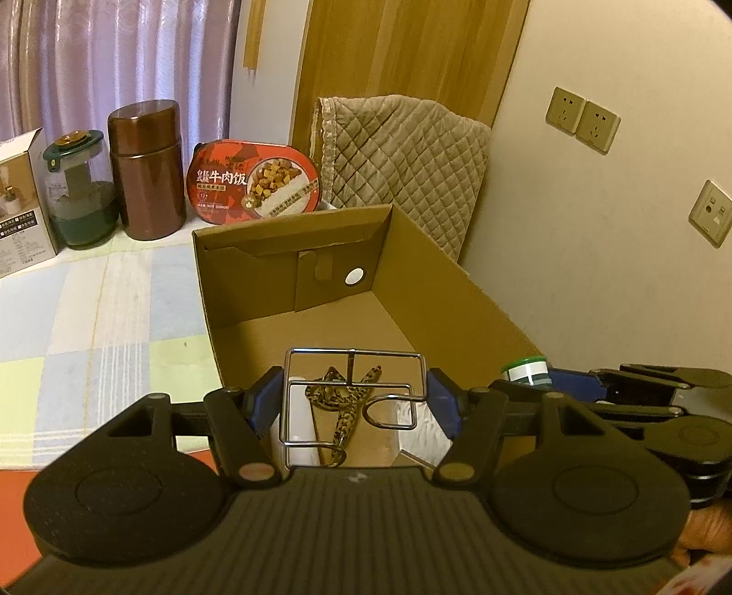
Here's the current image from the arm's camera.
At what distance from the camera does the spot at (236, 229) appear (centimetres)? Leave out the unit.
28.7

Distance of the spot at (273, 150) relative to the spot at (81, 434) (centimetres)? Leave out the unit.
43.0

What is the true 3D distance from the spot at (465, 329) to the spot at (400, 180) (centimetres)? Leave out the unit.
42.6

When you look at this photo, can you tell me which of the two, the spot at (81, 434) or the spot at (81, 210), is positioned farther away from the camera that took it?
spot at (81, 210)

